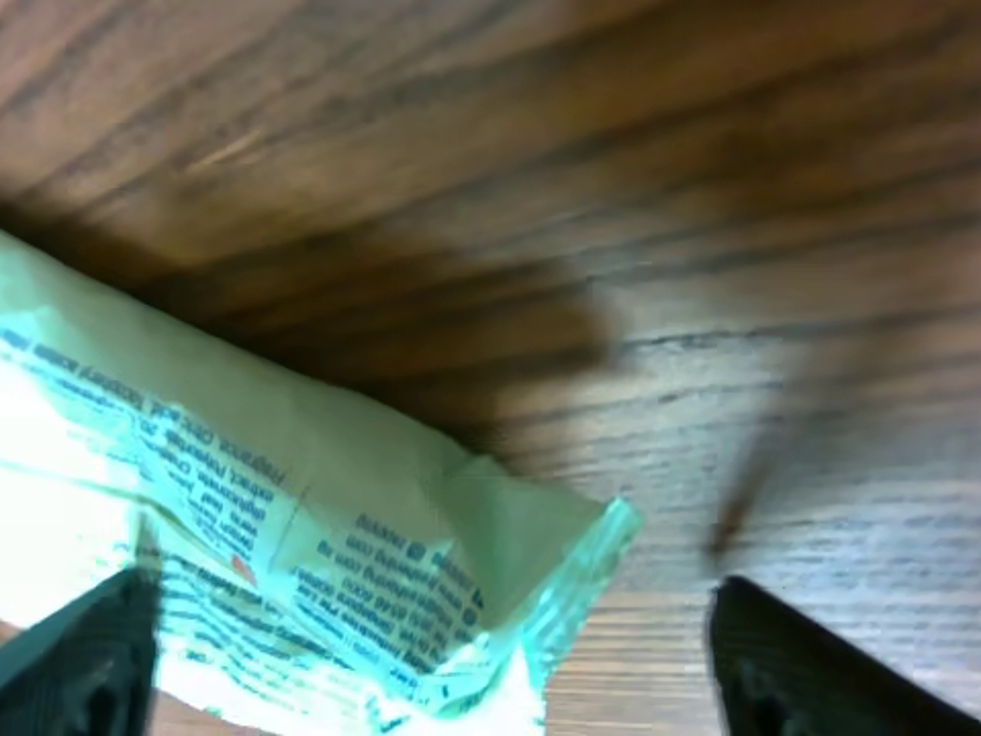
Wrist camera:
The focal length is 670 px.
* **camera range to the teal packet (centimetres):** 8
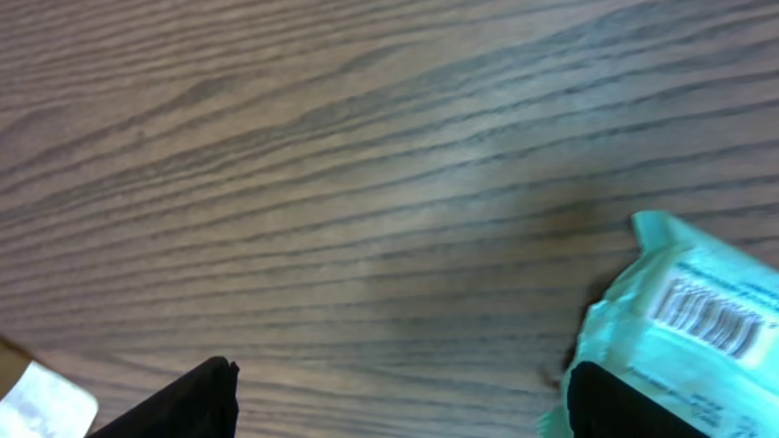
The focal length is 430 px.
* **camera range to the teal packet (centimetres):** 12
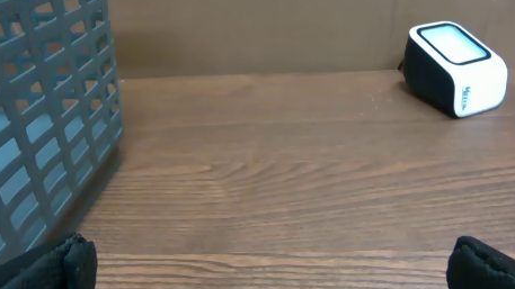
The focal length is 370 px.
* **camera range to the grey basket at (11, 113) (centimetres):** 23
